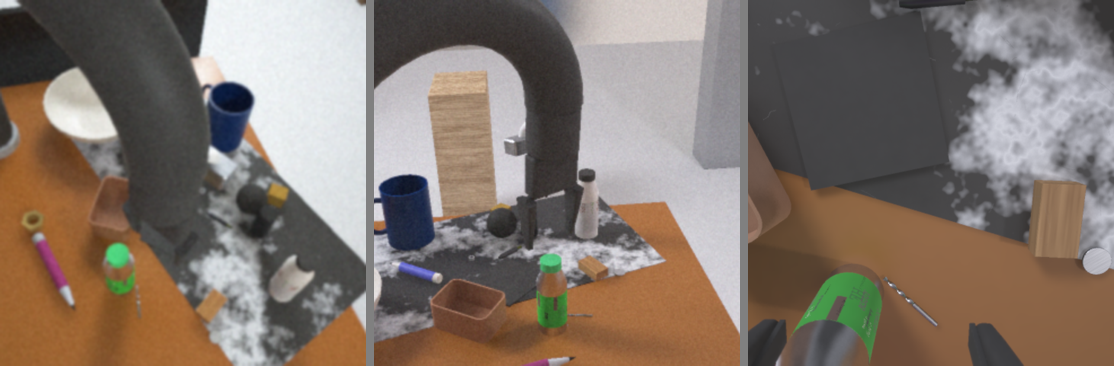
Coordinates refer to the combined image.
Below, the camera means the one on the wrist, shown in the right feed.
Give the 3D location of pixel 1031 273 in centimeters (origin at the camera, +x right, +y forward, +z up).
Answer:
(7.0, 24.4, -6.3)

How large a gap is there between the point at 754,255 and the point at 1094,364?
0.257 meters

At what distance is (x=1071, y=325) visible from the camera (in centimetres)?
25.1

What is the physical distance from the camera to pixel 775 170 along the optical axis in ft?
0.746

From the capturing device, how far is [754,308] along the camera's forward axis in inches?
9.58

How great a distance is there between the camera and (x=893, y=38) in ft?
0.692

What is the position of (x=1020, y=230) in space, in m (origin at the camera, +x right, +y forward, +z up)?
(0.060, 0.237, -0.032)

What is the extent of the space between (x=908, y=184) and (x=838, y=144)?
2.09 inches

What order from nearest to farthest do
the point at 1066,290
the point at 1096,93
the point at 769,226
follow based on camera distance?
1. the point at 769,226
2. the point at 1096,93
3. the point at 1066,290

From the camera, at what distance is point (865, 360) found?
6.54 inches

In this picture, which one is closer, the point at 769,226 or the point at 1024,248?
the point at 769,226

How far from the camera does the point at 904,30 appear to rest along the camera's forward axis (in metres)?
0.210

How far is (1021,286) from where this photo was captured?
24.5 centimetres

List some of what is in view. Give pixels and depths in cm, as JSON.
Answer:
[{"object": "bottle", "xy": [838, 321], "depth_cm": 17.0}, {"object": "coin", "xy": [1096, 261], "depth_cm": 23.9}, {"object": "block", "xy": [1056, 219], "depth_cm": 21.9}]

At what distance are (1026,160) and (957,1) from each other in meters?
0.106

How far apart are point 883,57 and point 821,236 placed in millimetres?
128

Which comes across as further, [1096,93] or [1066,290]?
[1066,290]

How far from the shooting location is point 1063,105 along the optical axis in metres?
0.224
